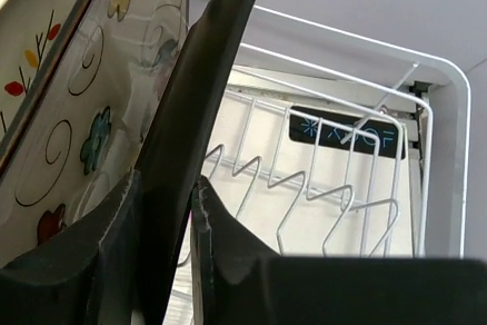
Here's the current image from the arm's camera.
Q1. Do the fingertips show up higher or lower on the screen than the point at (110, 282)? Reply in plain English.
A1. The fingertips are higher in the photo.

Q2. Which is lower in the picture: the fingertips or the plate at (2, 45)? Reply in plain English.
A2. The fingertips are lower in the picture.

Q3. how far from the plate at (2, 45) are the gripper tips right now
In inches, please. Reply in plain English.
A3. Straight-line range from the fingertips to the plate at (2, 45): 3.4 in.

